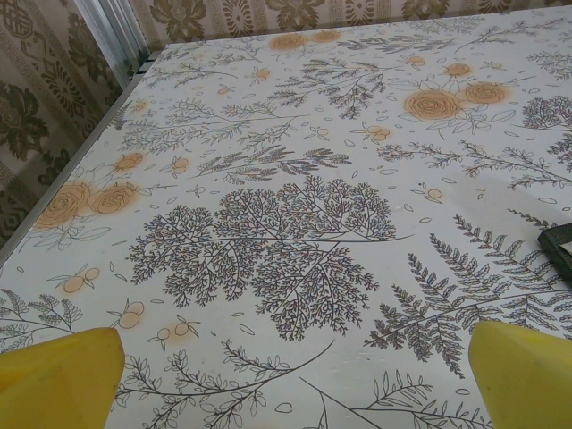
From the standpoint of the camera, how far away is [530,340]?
77 millimetres

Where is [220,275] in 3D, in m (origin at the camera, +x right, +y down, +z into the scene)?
(-0.037, 0.033, 0.190)

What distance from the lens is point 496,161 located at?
0.216m

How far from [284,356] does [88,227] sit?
16.0 centimetres

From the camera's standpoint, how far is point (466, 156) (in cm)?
22.2

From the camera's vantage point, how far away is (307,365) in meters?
0.153

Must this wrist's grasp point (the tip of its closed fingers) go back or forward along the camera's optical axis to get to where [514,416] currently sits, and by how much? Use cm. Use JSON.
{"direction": "back", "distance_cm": 1.7}

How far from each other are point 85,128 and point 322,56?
273 millimetres

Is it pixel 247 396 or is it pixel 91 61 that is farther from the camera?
pixel 91 61

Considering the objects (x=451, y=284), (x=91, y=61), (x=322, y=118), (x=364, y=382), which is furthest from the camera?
(x=91, y=61)

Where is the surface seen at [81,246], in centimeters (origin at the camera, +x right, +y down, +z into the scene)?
(-13.1, 2.0, 21.9)

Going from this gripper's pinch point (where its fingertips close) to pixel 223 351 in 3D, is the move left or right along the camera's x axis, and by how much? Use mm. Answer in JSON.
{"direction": "left", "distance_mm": 32}

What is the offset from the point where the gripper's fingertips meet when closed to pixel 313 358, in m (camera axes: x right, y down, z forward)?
(0.009, 0.030, 0.061)

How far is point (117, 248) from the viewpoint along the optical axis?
0.700ft

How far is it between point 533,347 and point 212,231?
17.0 cm

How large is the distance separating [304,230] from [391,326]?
72 millimetres

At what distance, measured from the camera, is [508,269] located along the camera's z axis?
0.168 meters

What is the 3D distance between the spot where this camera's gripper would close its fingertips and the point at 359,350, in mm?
72

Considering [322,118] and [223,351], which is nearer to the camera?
[223,351]

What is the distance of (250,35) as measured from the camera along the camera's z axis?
426mm

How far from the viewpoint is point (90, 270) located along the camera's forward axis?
8.08 inches

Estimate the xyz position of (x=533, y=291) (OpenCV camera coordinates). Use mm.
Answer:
(113, 36, 160)

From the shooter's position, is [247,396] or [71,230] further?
[71,230]

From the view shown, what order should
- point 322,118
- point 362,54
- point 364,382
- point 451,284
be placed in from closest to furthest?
point 364,382
point 451,284
point 322,118
point 362,54

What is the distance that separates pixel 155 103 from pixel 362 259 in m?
0.250

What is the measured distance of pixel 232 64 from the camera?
0.353 metres

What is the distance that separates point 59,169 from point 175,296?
260mm
